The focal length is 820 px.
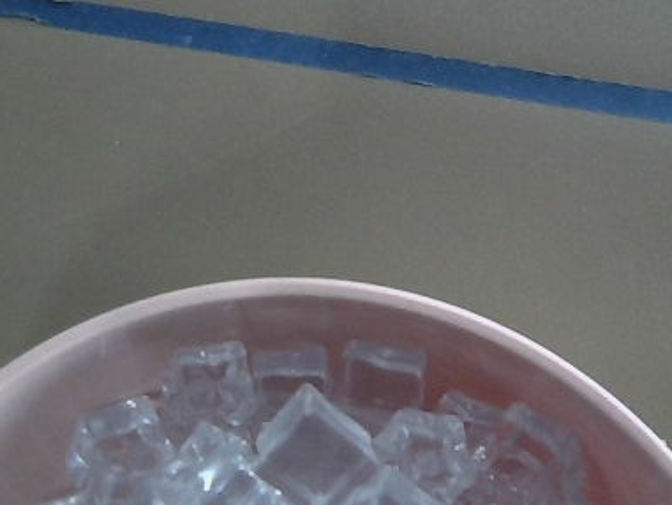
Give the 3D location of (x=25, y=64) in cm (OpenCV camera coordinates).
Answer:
(-10.2, -6.2, 27.7)

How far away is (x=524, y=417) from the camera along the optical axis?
0.209 metres

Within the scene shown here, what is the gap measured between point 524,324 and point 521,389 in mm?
57

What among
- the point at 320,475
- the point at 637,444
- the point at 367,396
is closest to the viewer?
the point at 637,444

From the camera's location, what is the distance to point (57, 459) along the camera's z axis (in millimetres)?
219

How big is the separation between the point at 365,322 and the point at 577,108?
0.365 ft

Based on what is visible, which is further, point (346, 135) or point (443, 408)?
point (346, 135)

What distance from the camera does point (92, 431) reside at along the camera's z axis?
0.710ft

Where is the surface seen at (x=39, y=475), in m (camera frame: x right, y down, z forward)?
(-0.075, 0.057, 0.218)

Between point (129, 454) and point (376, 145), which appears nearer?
point (129, 454)

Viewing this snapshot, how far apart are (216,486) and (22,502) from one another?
5.9 centimetres

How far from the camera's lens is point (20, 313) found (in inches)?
10.86

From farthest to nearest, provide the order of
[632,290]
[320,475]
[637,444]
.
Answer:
1. [632,290]
2. [320,475]
3. [637,444]

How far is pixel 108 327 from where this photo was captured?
16.9 centimetres

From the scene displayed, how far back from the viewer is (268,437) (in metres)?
0.200

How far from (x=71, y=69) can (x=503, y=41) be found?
0.466 ft

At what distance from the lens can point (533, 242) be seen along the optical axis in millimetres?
256

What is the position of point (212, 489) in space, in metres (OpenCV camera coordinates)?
(-0.028, 0.055, 0.193)

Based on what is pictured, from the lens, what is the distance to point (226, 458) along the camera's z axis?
195mm

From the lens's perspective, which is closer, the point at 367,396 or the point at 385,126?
the point at 367,396

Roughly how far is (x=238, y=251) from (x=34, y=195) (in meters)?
0.070

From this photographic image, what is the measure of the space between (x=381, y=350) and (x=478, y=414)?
0.099 ft

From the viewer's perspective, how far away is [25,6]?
0.278 meters
